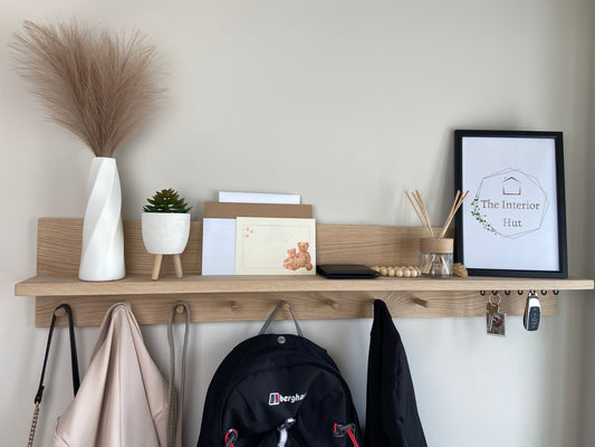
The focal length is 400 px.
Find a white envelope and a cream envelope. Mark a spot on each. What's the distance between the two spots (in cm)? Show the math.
White envelope: pixel (258, 198), depth ≈ 89.7 cm
Cream envelope: pixel (275, 246), depth ≈ 87.8 cm
Gap across the image ≈ 11.4 cm
Depth gap = 89.7 - 87.8 = 1.9 cm
Total distance = sqrt(gap across the image^2 + depth gap^2) = sqrt(11.4^2 + 1.9^2) = 11.6 cm
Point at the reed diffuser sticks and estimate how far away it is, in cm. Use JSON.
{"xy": [434, 243], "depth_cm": 87.1}
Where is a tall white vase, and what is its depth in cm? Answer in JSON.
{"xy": [103, 225], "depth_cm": 75.6}
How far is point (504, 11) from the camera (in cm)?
100.4
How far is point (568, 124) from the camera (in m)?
1.029
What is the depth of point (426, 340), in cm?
98.5
